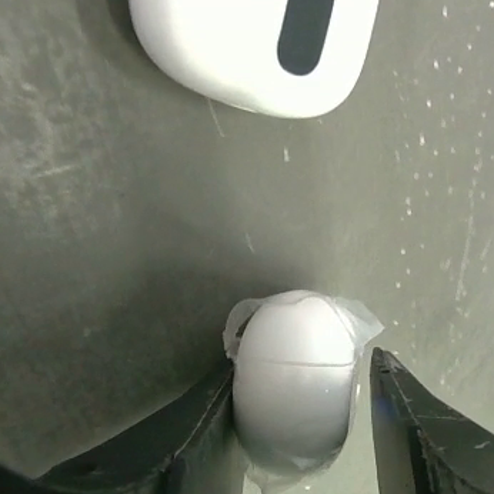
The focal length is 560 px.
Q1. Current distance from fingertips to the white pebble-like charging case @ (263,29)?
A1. Approx. 84mm

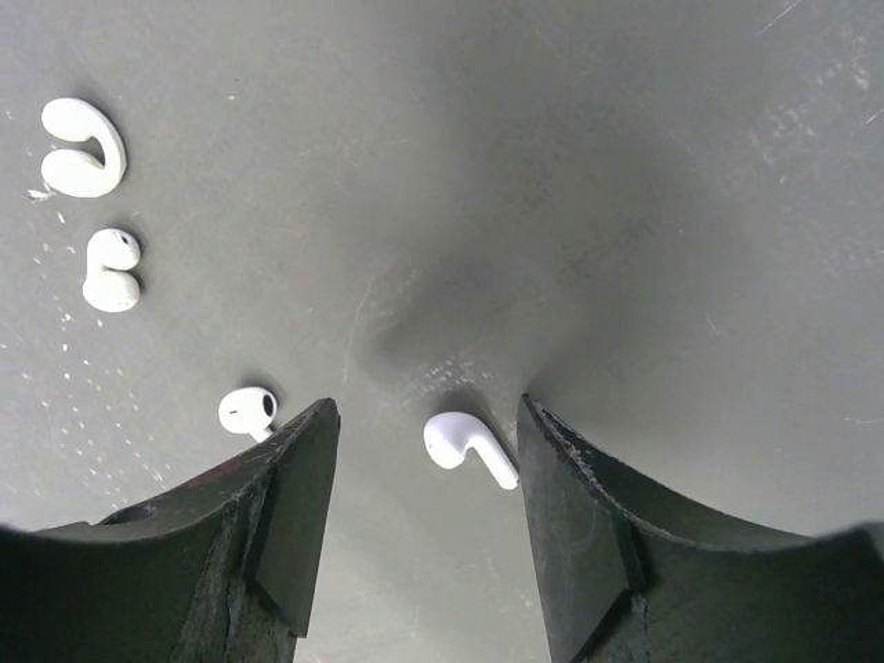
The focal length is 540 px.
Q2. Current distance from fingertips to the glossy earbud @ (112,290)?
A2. Approx. 116mm

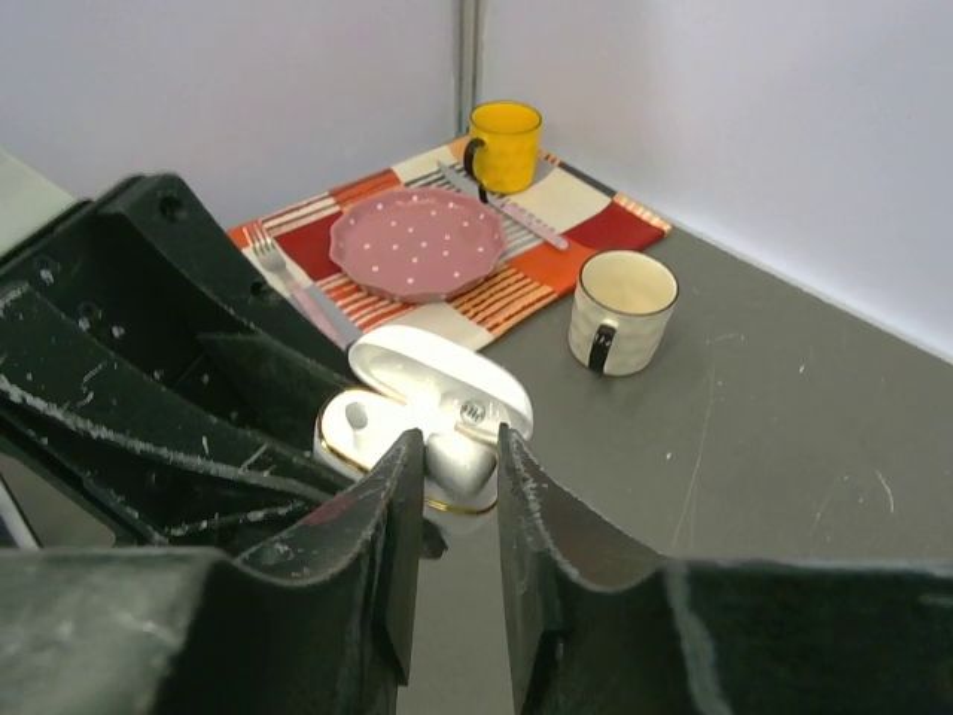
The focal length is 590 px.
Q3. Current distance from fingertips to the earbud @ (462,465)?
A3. Approx. 7mm

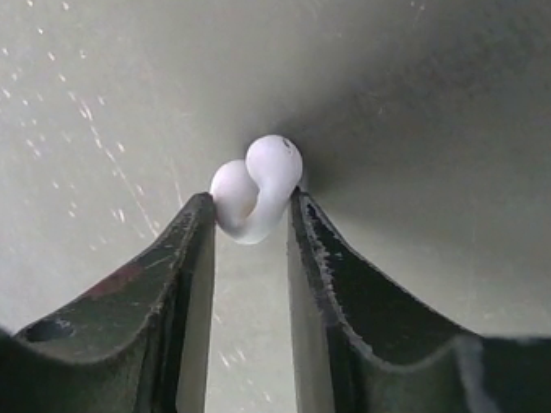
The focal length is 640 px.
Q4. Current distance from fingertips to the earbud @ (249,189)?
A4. Approx. 4mm

